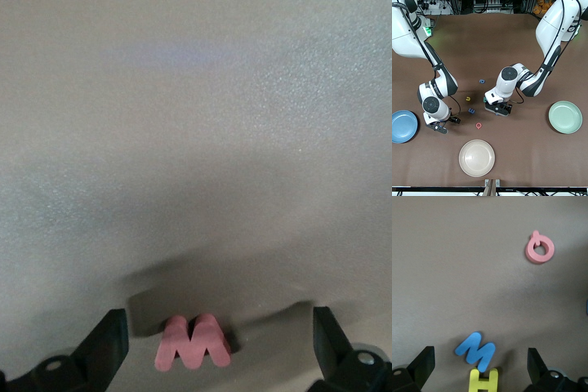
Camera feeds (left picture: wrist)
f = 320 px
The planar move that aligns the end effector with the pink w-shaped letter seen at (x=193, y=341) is 0.012 metres left and 0.005 metres down.
